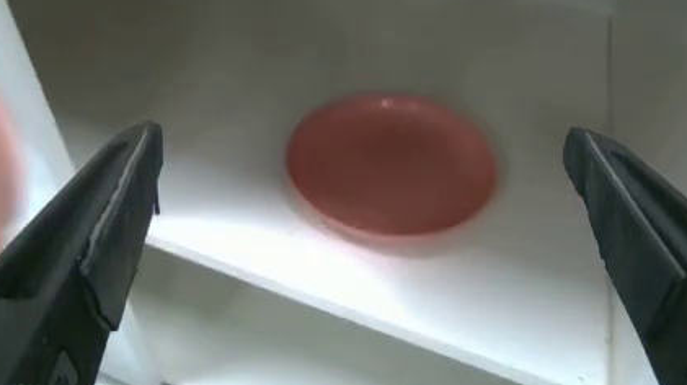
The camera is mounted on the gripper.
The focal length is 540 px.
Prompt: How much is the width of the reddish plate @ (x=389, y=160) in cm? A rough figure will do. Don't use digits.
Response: Seventeen centimetres

